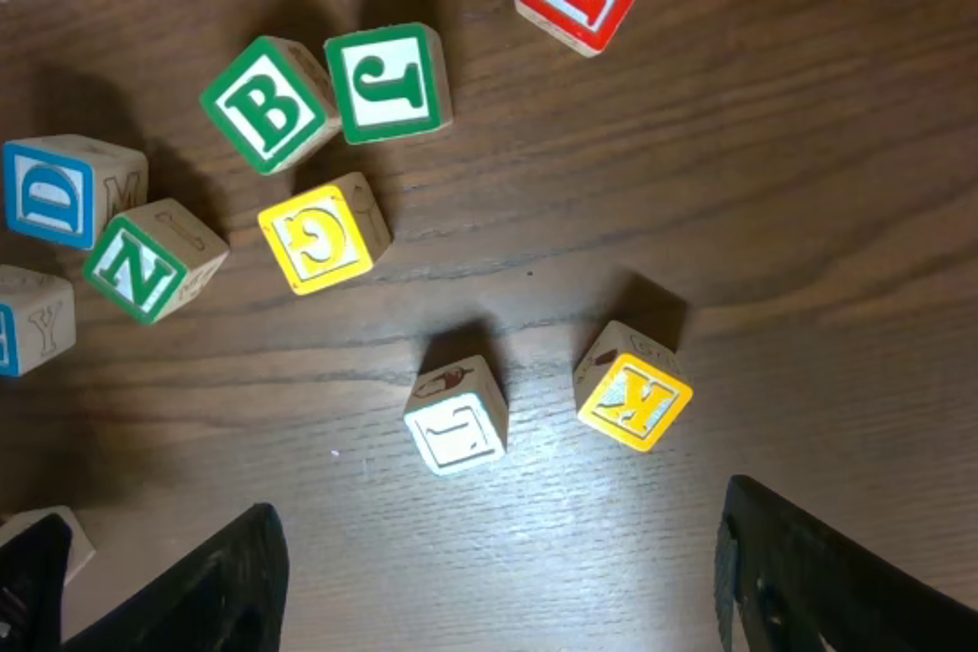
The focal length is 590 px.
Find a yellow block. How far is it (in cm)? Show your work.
Pixel: (632, 406)
Opposite edges: (612, 436), (660, 370)
Size in the image = √((660 − 612)² + (436 − 370)²) = 82 px
Real size ≈ 3.0 cm
Depth = focal length × real size / size in the image = 590 × 3.0 / 82 = 21.6 cm
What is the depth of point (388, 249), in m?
0.222
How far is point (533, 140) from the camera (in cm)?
20.4
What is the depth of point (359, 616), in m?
0.293
